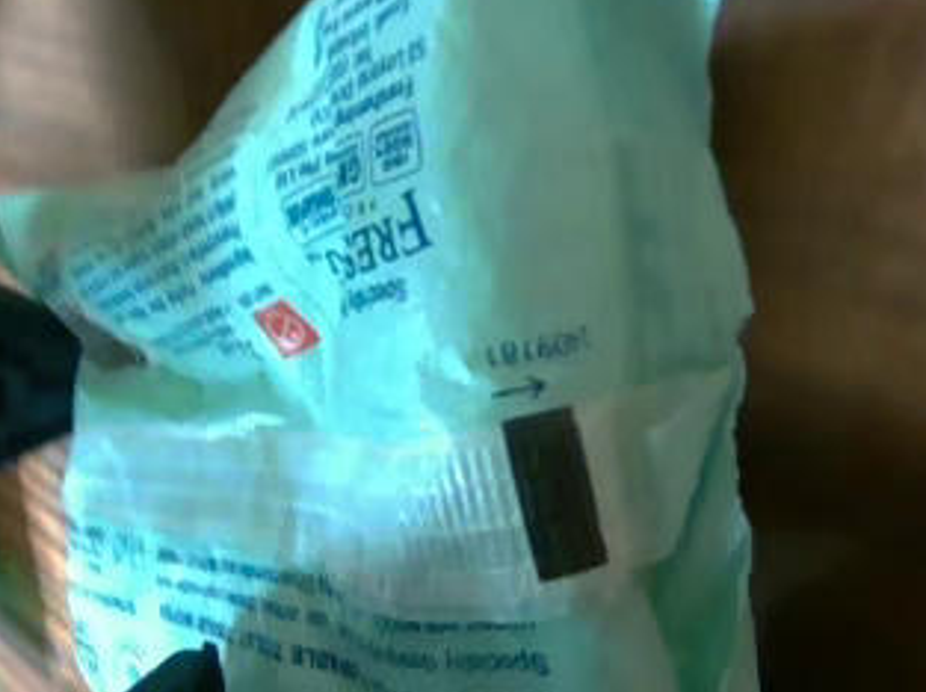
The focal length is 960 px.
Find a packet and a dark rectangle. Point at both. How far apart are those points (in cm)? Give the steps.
Packet: pixel (403, 306), depth ≈ 8.3 cm
Dark rectangle: pixel (542, 436), depth ≈ 7.6 cm
Offset across the image ≈ 1.5 cm
Depth offset = 8.3 − 7.6 = 0.7 cm
Total distance = √(offset across the image² + depth offset²) = √(1.5² + 0.7²) = 1.7 cm
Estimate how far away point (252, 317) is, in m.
0.103
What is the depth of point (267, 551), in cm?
10.1
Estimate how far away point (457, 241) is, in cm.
7.7
